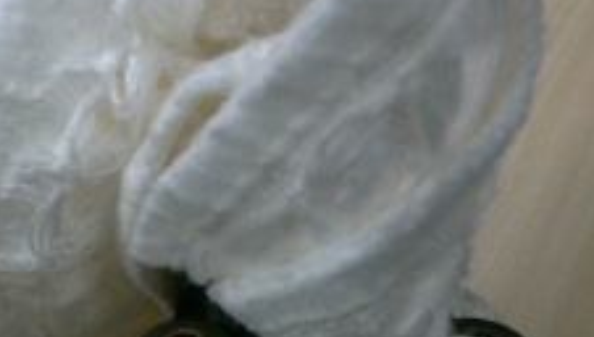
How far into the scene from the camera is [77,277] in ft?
0.273

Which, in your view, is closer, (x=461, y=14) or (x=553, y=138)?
(x=461, y=14)

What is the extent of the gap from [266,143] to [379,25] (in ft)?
0.053

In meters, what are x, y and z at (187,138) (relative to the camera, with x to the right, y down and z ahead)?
(-0.013, -0.004, 0.069)

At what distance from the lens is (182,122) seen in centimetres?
6.8

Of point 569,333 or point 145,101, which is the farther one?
point 569,333

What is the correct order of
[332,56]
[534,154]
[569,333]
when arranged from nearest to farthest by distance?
1. [332,56]
2. [569,333]
3. [534,154]

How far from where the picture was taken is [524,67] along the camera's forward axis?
0.207 feet

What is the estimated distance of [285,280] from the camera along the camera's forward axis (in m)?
0.064

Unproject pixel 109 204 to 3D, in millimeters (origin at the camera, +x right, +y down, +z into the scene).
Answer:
(-27, 5, 79)

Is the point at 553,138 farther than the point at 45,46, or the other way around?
the point at 553,138

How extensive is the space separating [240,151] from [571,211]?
19.0 centimetres

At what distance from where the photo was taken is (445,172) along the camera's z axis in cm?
6.2

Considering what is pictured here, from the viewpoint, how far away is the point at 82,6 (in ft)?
0.238

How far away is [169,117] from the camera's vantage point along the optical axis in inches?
2.72

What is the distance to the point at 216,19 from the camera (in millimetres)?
72

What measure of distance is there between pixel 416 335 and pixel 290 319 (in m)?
0.015

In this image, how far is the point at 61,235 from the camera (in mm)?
79

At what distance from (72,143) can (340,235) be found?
0.127 ft

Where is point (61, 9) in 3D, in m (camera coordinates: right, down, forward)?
(-0.030, -0.020, 0.073)

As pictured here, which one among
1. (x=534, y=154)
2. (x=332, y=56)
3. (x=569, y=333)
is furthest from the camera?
(x=534, y=154)
